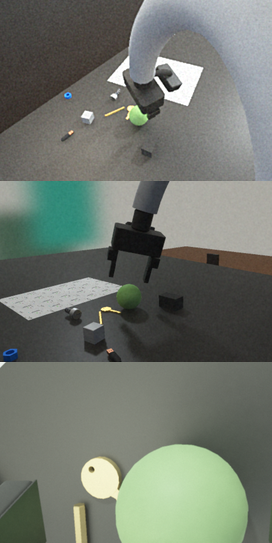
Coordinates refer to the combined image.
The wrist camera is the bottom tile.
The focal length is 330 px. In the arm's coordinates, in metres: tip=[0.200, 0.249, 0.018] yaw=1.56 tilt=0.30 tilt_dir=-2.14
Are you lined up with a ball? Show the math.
Ball: pixel (181, 498)
Where the gripper would land: (171, 493)
Error right in the image ≈ 0.004 m
Error up in the image ≈ -0.002 m
Image right, in the arm's axes = (cos(yaw), sin(yaw)) = (cos(1.56), sin(1.56)) = (0.011, 1.000)
Image up, in the arm's axes = (-sin(yaw), cos(yaw)) = (-1.000, 0.011)
Move = error right × image right + error up × image up = 0.004 × (0.011, 1.000) + (-0.002) × (-1.000, 0.011) = (0.002, 0.004) m
New position = tip + move = (0.200, 0.249) + (0.002, 0.004) = (0.202, 0.253) m
Distance to move = √(0.002² + 0.004²) = 0.004 m
Lined up (within 0.02 m)? 0.004 < 0.02, so yes
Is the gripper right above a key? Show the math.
Key: pixel (101, 477)
Where the gripper would land: (171, 493)
Error right in the image ≈ -0.055 m
Error up in the image ≈ -0.014 m, after correcting for the viewing angle (in raw pixels, the point is above the landing spot)
Image right, in the arm's axes = (cos(yaw), sin(yaw)) = (cos(1.56), sin(1.56)) = (0.011, 1.000)
Image up, in the arm's axes = (-sin(yaw), cos(yaw)) = (-1.000, 0.011)
Move = error right × image right + error up × image up = -0.055 × (0.011, 1.000) + (-0.014) × (-1.000, 0.011) = (0.013, -0.055) m
New position = tip + move = (0.200, 0.249) + (0.013, -0.055) = (0.213, 0.194) m
Distance to move = √(0.013² + (-0.055)²) = 0.057 m
Lined up (within 0.02 m)? 0.057 ≥ 0.02, so no
